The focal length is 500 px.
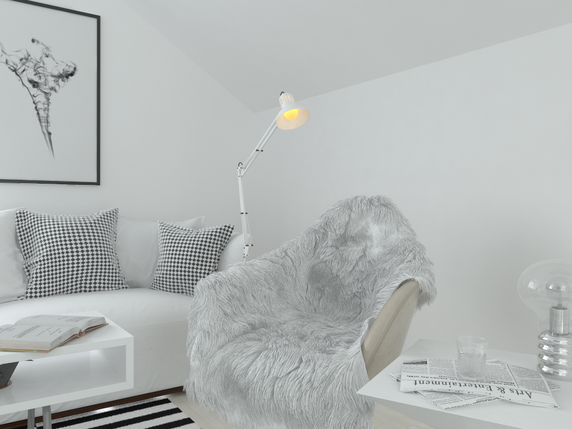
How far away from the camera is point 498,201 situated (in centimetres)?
213

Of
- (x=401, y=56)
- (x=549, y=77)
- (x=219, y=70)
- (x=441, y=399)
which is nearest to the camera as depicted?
(x=441, y=399)

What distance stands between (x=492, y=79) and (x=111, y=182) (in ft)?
7.60

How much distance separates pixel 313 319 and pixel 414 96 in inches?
51.2

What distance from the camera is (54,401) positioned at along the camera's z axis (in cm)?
140

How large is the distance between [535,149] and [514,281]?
0.55 metres

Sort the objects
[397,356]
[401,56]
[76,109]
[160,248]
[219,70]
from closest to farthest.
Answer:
1. [397,356]
2. [401,56]
3. [160,248]
4. [76,109]
5. [219,70]

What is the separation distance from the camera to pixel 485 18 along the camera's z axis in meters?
2.05

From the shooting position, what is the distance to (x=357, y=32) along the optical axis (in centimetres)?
247

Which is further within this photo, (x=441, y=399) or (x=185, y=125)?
(x=185, y=125)

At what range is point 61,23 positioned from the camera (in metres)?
3.01

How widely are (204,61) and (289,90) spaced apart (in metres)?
0.66

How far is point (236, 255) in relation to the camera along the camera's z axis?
8.51 ft

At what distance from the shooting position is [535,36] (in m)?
2.00

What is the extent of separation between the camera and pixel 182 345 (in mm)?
2354

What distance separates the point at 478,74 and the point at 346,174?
0.96m

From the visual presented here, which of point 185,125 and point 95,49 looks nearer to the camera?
point 95,49

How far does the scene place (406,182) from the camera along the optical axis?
256 cm

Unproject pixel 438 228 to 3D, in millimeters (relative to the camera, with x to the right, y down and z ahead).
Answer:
(738, 66, 2392)

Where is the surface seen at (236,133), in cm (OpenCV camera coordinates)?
(-38, -61, 372)

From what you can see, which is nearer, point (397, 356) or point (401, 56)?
point (397, 356)

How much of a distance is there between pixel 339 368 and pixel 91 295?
1534 millimetres

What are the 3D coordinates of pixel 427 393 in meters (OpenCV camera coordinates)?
(0.30, 0.38, 1.05)
